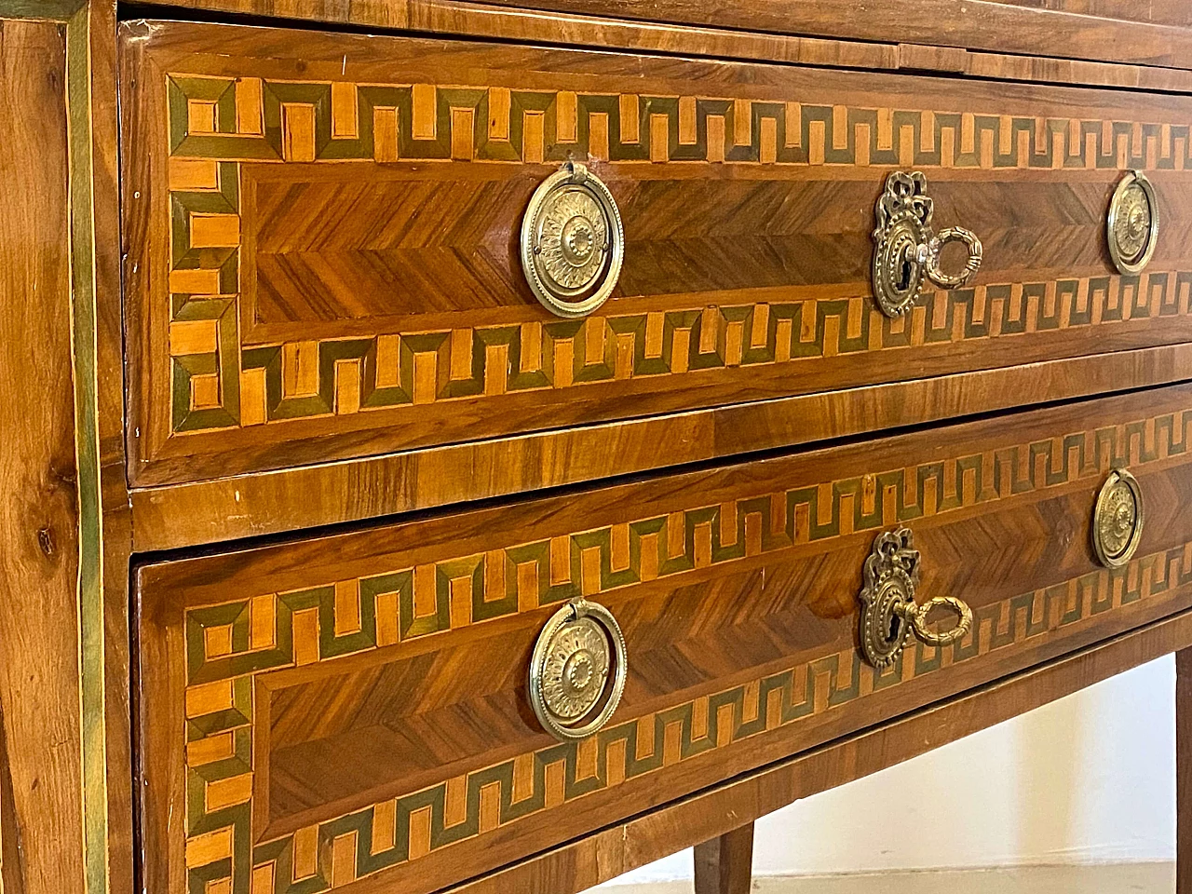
Q1. What's the camera's distance to the spot at [1153, 88]?
(A) 232.6 cm
(B) 116.7 cm
A1. B

Q2. What's the camera's distance to the gilt bronze hardware at [573, 242]?
(A) 151.8 cm
(B) 90.6 cm
A2. B

Q3. What's the camera's distance to the spot at [352, 308]?
(A) 24.0 cm
(B) 45.2 cm
(C) 85.0 cm
A3. C

Q4. What's the camera's distance to the spot at [410, 42]?
(A) 224.3 cm
(B) 85.3 cm
(C) 138.3 cm
A4. B

Q5. What's the camera's distance to the spot at [987, 303]?
(A) 109.6 cm
(B) 54.0 cm
A5. A

Q6. Could you tell me how far apart the spot at [1153, 88] and the gilt bronze hardware at [573, 242] really are?
(A) 43.3 cm
(B) 140.2 cm
(C) 77.9 cm
A6. A

